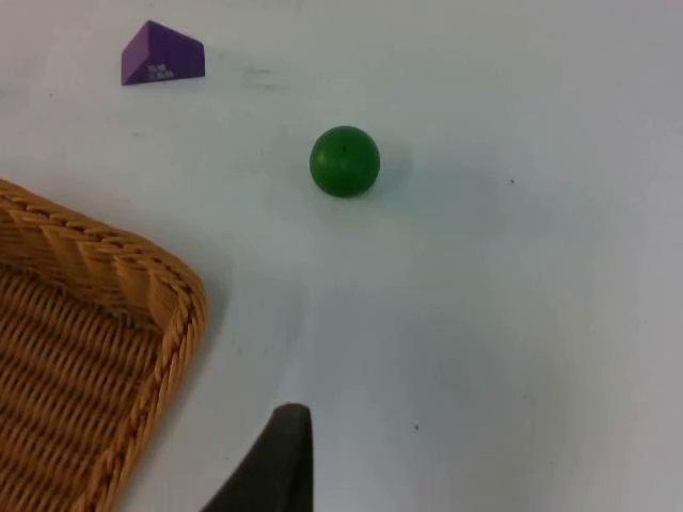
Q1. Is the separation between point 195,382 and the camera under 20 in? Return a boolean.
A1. True

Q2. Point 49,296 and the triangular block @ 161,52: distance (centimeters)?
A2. Approx. 17.7 cm

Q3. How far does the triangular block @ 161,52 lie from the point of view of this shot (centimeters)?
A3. Approx. 44.2 cm

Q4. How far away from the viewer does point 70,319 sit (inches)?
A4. Approx. 15.5 in

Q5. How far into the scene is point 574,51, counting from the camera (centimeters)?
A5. Approx. 45.4 cm

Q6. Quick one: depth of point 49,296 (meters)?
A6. Approx. 0.401 m

